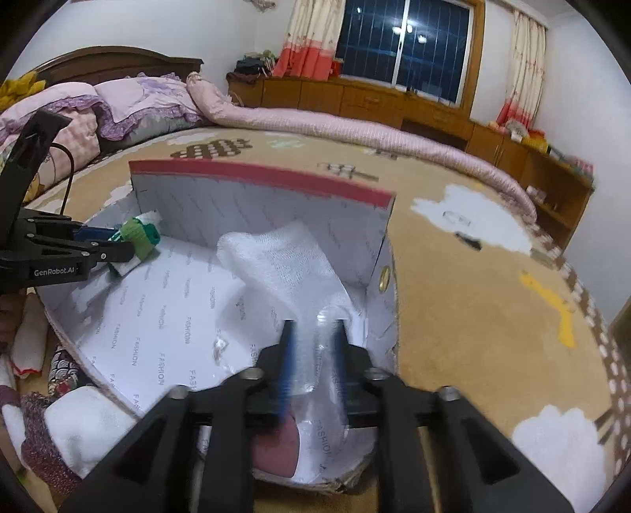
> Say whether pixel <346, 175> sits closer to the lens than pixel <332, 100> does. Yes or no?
Yes
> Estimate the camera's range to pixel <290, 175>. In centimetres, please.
16.8 centimetres
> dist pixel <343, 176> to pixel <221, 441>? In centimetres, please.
45.4 centimetres
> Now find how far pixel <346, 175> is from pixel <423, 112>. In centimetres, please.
176.3 centimetres
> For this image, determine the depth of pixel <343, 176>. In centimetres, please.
43.9 centimetres
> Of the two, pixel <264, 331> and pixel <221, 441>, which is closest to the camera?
Pixel <221, 441>
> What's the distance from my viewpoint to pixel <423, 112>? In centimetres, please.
156.7 centimetres
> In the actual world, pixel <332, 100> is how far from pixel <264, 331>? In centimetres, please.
215.0 centimetres
